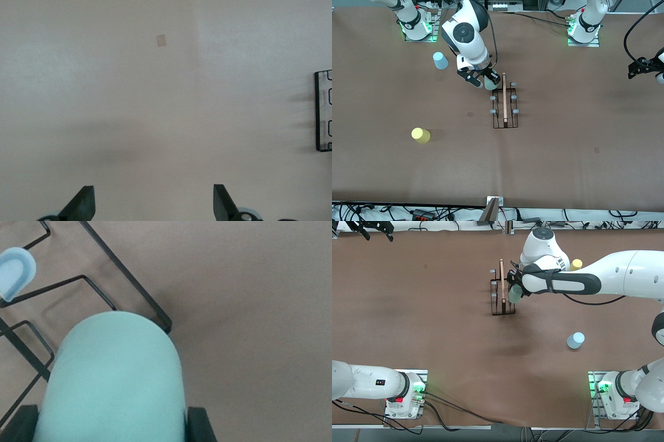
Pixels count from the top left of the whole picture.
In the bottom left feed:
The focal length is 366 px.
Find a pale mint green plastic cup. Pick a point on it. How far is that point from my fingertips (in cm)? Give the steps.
Where the fingertips would meet: at (115, 423), depth ≈ 16.4 cm
Pale mint green plastic cup: at (108, 412), depth ≈ 12.4 cm
Forward = object depth − fingertip depth = 12.4 − 16.4 = -4.0 cm
Right of the fingertips ≈ 0.0 cm
Down from the fingertips ≈ -1.8 cm
Straight-line distance = √(forward² + right² + down²) = √((-4.0)² + 0.0² + (-1.8)²) = 4.4 cm
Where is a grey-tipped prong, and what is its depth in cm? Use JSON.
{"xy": [8, 273], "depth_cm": 17.6}
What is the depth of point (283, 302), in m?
0.315
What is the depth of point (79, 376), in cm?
14.6
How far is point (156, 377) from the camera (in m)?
0.146
